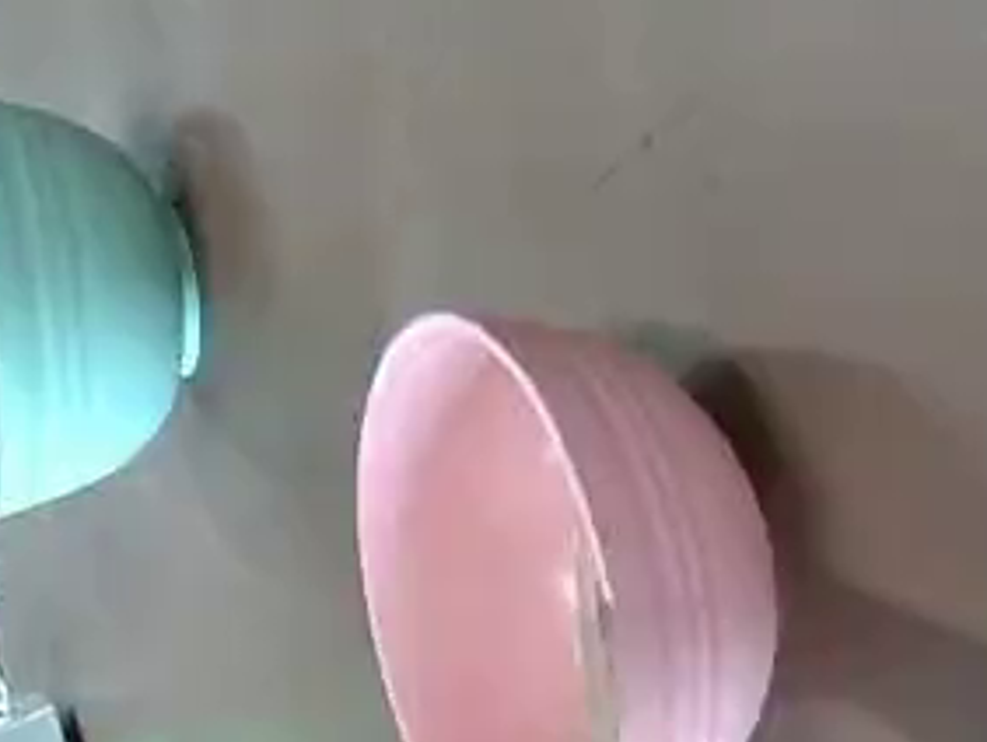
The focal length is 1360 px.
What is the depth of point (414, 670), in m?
0.319
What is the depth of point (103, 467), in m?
0.623
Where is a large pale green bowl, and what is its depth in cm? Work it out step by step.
Location: (64, 260)
Edge pixels: (39, 115), (100, 477)
Apparent size = √((100 - 39)² + (477 - 115)²) = 367 px
True size ≈ 16.4 cm
Depth = focal length × true size / apparent size = 1360 × 16.4 / 367 = 60.8 cm
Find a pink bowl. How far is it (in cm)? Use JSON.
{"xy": [502, 456], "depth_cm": 32.0}
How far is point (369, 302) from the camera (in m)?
0.460
